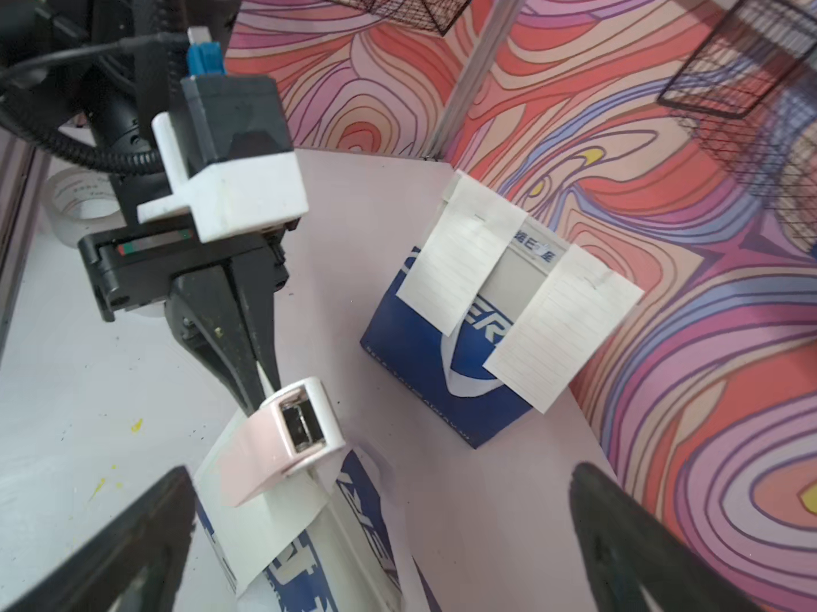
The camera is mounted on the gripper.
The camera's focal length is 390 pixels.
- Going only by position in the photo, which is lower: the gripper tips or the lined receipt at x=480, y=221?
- The gripper tips are lower in the photo.
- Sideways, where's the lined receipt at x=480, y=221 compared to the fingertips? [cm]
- Estimate: 8.9 centimetres to the right.
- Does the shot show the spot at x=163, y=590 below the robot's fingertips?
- Yes.
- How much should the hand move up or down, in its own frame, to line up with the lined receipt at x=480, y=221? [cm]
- The gripper's vertical error to the lined receipt at x=480, y=221, expressed in its own frame, is 4.7 centimetres down.
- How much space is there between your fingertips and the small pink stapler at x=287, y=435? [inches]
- 2.2 inches.
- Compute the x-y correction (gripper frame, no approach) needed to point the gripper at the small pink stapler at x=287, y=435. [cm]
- Move 3.6 centimetres to the left and 2.3 centimetres down.
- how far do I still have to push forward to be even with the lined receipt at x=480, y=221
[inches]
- Around 11.8 inches forward.
